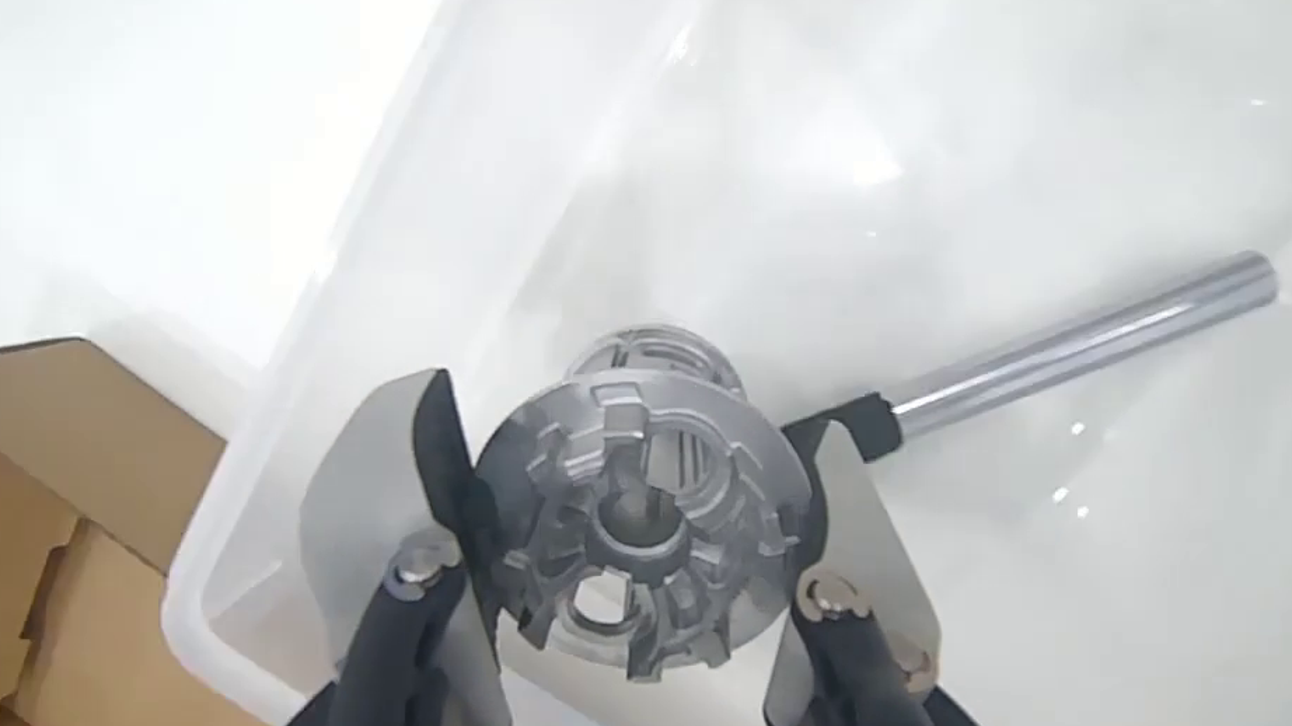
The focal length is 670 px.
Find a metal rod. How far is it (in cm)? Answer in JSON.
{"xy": [1092, 332], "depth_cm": 18.0}
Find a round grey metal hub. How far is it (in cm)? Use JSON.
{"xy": [643, 531], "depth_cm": 11.9}
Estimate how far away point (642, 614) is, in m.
0.12
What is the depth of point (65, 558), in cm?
27.0
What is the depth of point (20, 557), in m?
0.25
